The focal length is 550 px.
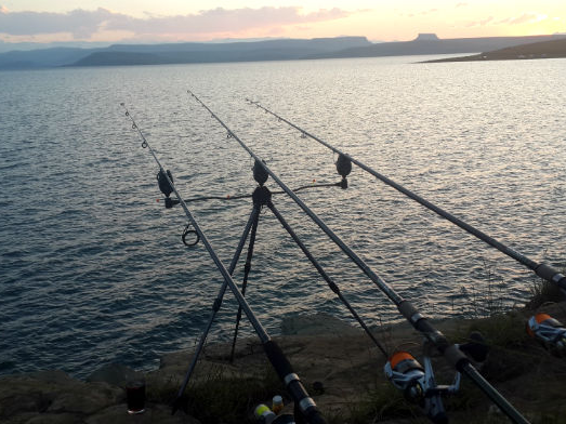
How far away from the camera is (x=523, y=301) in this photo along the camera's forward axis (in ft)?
51.9

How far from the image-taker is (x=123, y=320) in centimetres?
1655

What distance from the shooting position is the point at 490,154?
1440 inches

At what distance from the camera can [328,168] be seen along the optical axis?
33886 mm

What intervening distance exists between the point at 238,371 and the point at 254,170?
13.4 feet

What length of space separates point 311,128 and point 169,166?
1979 centimetres

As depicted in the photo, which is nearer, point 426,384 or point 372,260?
point 426,384

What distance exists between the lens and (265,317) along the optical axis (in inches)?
644

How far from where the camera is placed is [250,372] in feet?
32.6

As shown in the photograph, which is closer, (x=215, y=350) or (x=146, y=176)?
(x=215, y=350)

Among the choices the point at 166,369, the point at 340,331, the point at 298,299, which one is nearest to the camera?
the point at 166,369

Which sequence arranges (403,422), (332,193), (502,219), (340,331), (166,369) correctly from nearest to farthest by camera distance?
1. (403,422)
2. (166,369)
3. (340,331)
4. (502,219)
5. (332,193)

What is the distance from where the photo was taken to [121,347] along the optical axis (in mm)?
15141

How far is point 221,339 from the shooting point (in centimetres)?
1530

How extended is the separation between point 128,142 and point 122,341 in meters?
34.4

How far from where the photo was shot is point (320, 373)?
1003 centimetres

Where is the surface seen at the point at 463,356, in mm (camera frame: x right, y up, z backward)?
(1163, -929, -3503)

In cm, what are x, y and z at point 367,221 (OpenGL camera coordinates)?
(361, -39, -2346)

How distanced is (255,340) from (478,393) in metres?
7.51

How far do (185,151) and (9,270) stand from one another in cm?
2180

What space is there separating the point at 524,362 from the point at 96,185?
27901 mm

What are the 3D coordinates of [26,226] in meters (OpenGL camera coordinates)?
(-11.18, -0.64, -24.50)

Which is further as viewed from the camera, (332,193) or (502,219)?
(332,193)
